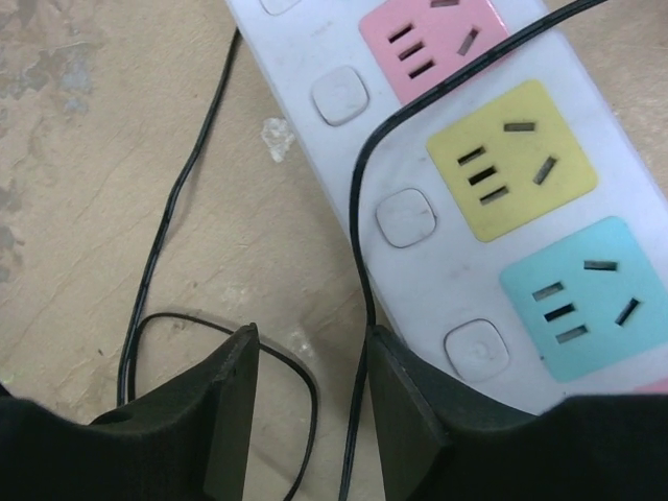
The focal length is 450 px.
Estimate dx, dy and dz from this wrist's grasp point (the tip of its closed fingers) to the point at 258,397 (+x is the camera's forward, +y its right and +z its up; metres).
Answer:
(0.030, -0.023, -0.030)

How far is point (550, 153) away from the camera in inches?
4.76

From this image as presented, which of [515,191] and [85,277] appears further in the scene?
[85,277]

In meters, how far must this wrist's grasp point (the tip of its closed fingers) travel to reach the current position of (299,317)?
0.03

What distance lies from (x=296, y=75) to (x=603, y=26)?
9.9cm

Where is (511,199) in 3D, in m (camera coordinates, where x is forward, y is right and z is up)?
(0.124, 0.048, 0.014)

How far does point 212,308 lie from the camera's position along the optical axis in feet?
0.60

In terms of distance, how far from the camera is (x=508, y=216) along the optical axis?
0.12 m

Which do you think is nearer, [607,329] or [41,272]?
[607,329]

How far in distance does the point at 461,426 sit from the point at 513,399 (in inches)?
2.52

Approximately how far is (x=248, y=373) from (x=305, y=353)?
53mm

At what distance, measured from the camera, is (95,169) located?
0.666ft

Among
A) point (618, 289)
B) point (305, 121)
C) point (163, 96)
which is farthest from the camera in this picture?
point (163, 96)

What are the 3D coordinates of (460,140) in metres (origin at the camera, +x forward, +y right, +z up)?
(0.127, 0.035, 0.031)

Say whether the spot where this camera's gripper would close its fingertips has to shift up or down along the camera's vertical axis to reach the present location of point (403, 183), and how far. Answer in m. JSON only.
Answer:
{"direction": "up", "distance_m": 0.048}

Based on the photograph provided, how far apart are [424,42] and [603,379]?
0.10 meters

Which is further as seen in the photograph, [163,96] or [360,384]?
[163,96]

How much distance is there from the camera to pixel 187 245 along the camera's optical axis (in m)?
0.19

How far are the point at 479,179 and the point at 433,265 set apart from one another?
2.7 centimetres

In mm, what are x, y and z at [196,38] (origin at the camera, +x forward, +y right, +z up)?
(188, -58, 89)

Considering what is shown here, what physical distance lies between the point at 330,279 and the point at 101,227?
0.11m

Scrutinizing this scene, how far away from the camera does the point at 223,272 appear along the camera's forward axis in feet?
0.60

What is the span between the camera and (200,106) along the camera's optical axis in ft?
0.61

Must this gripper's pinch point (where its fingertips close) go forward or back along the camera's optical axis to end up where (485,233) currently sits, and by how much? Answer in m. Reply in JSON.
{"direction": "back", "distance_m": 0.022}

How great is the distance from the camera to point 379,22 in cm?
13.7

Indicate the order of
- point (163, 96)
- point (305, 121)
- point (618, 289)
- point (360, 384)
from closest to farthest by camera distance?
point (618, 289)
point (305, 121)
point (360, 384)
point (163, 96)

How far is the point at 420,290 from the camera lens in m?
0.13
